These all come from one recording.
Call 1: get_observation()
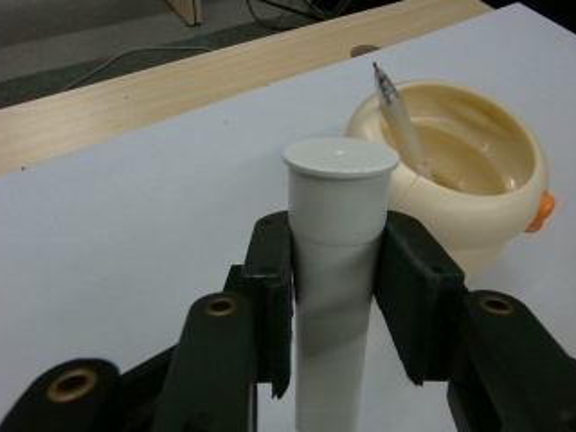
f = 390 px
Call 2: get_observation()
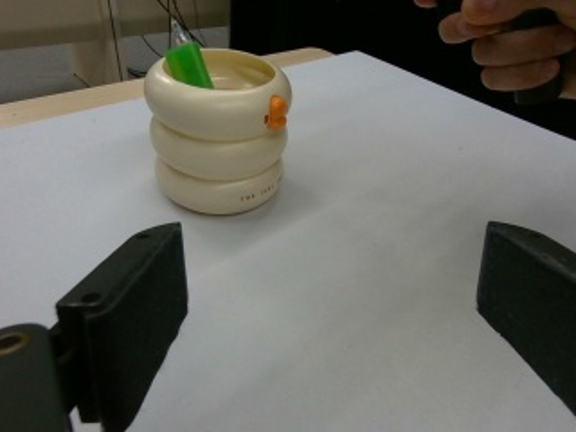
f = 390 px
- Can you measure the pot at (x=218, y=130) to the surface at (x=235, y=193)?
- 2.0 inches
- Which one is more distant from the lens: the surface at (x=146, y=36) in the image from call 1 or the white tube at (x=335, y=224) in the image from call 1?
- The surface at (x=146, y=36) in the image from call 1
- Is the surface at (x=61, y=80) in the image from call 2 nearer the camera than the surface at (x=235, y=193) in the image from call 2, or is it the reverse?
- The surface at (x=235, y=193) in the image from call 2
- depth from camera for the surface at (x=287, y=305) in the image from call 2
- 9.8 inches
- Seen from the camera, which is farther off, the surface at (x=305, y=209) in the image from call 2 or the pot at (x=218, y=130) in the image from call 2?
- The surface at (x=305, y=209) in the image from call 2
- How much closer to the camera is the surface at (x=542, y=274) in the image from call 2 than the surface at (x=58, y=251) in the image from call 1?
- 6.5 inches
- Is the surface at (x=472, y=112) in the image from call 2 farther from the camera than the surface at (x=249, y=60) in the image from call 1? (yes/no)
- Yes
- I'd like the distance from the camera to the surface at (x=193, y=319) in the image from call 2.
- 9.2 inches
